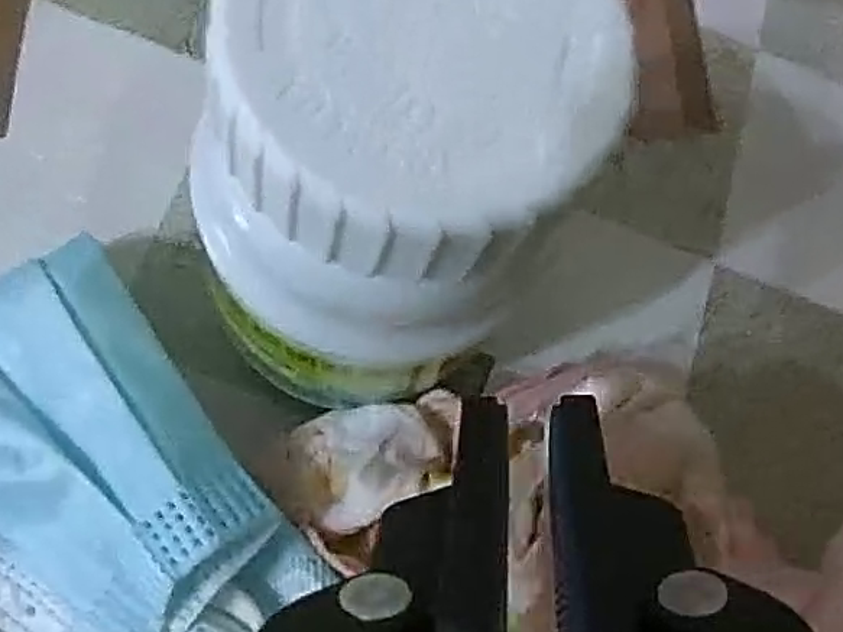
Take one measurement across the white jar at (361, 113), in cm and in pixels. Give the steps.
Real size ≈ 4.4 cm
Opposite edges: (208, 14), (543, 232)
Size in pixels = √((543 - 208)² + (232 - 14)²) = 400 px
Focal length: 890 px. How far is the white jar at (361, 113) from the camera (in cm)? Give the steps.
Depth = focal length · real size / size in pixels = 890 · 4.4 / 400 = 9.8 cm
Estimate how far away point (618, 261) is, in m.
0.21
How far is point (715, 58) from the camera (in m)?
0.24
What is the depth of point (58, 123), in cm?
18.2
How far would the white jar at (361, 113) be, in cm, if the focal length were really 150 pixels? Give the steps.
Depth = focal length · real size / size in pixels = 150 · 4.4 / 400 = 1.6 cm
